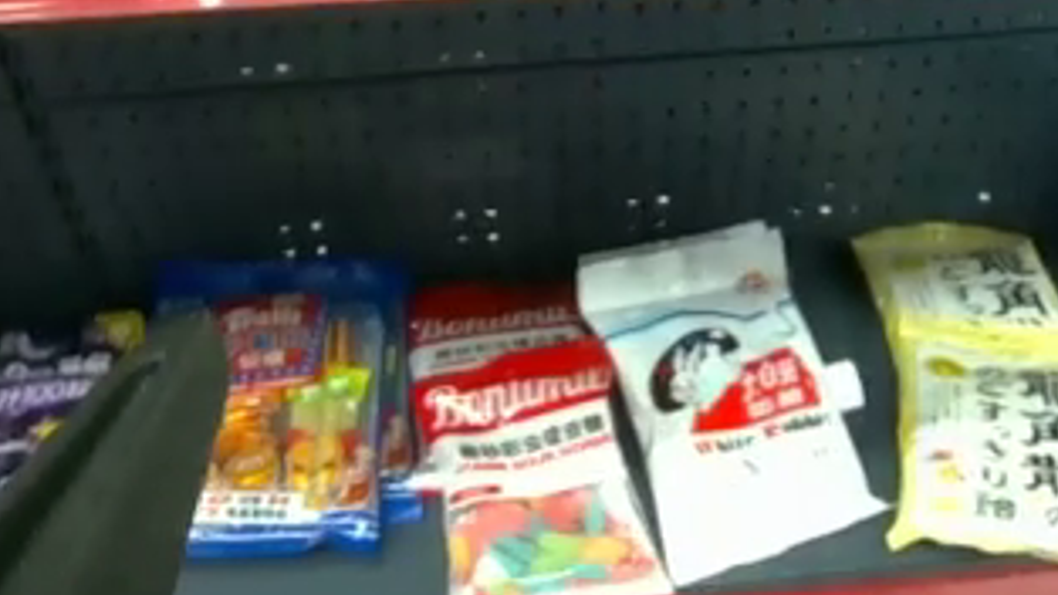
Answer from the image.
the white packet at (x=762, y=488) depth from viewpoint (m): 0.650
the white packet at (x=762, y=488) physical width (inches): 4.9
